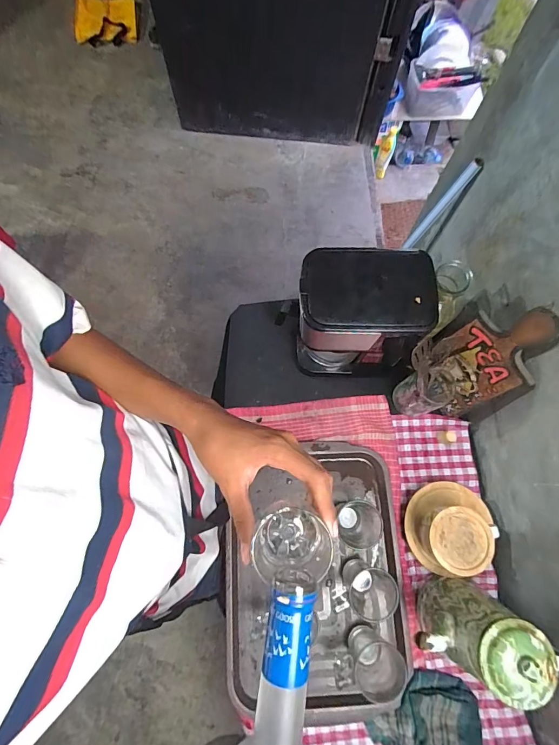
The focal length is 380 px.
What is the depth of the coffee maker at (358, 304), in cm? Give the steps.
Edge pixels: (298, 310), (438, 310)
Real size: about 24.9 cm
Apparent size = 438 - 298 = 140 px
Distance from the camera = focal length * real size / apparent size = 380 * 24.9 / 140 = 67.6 cm
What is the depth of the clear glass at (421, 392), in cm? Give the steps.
Edge pixels: (391, 396), (451, 396)
Real size: about 11.3 cm
Apparent size = 451 - 391 = 60 px
Distance from the camera = focal length * real size / apparent size = 380 * 11.3 / 60 = 71.6 cm
